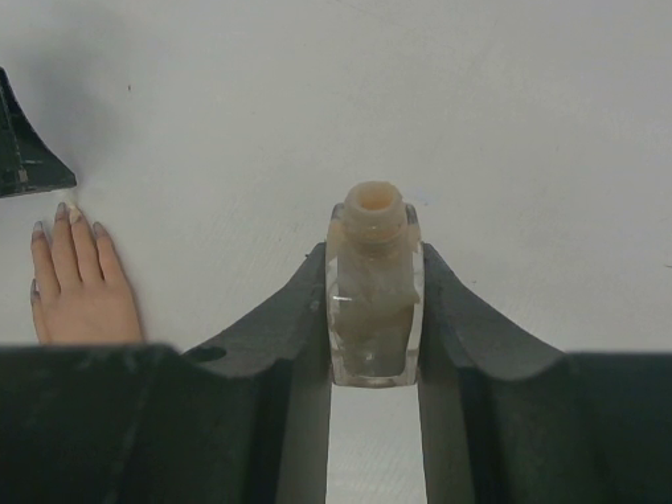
Estimate the bottle located at (375,253)'s real width, not how big it looks in the image.
(A) 20.8 centimetres
(B) 4.4 centimetres
(C) 2.0 centimetres
(D) 9.6 centimetres
Answer: (C)
Longest visible extent of the bottle located at (375,253)?
(A) 2.7 centimetres
(B) 7.7 centimetres
(C) 4.5 centimetres
(D) 1.6 centimetres
Answer: (C)
